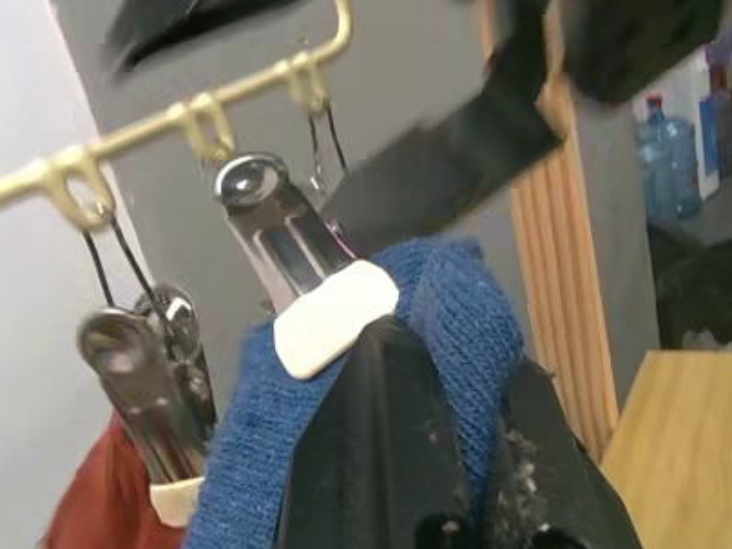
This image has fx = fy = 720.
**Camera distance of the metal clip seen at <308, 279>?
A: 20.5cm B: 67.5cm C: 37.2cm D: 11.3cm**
D

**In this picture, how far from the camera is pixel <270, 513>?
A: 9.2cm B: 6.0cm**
A

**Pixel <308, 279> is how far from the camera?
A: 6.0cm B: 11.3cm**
B

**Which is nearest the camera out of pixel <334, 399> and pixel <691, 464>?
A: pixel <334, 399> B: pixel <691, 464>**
A

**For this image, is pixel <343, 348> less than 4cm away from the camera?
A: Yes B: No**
B

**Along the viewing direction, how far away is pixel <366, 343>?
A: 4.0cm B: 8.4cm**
B

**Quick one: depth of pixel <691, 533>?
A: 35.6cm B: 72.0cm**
A

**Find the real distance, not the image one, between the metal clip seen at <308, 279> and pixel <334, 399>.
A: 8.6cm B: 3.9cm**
B

